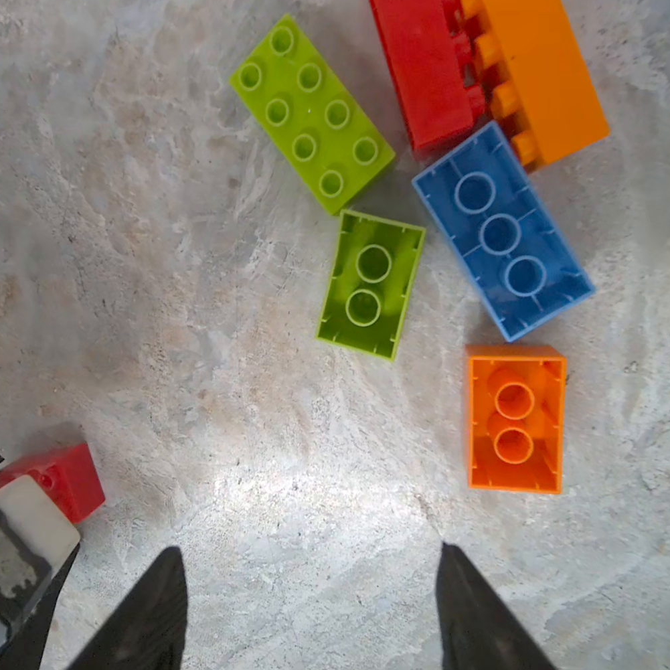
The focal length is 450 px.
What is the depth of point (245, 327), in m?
0.208
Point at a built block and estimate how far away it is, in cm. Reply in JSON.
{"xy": [308, 113], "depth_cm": 16.8}
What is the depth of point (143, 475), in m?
0.233
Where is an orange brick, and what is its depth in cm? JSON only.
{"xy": [527, 57], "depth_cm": 13.8}
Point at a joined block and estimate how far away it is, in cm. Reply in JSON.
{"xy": [379, 247], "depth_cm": 16.6}
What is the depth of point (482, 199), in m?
0.159
